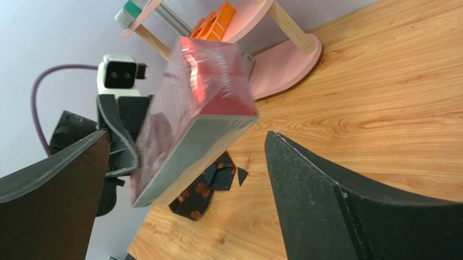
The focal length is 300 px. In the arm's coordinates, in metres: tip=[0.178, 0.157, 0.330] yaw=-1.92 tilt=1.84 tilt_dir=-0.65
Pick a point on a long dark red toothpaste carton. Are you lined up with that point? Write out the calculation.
Long dark red toothpaste carton: at (175, 155)
Spot straight below the gripper: below the image
Offset right in the image ≈ -0.031 m
Offset up in the image ≈ 0.035 m
Image right, in the arm's axes = (cos(yaw), sin(yaw)) = (cos(-1.92), sin(-1.92)) = (-0.342, -0.940)
Image up, in the arm's axes = (-sin(yaw), cos(yaw)) = (0.940, -0.342)
Move = offset right * image right + offset up * image up = -0.031 * (-0.342, -0.940) + 0.035 * (0.940, -0.342) = (0.044, 0.017) m
Target = tip + move = (0.178, 0.157) + (0.044, 0.017) = (0.222, 0.174) m
Length of the move = sqrt(0.044^2 + 0.017^2) = 0.047 m
Lined up (within 0.02 m)? 0.047 >= 0.02, so no
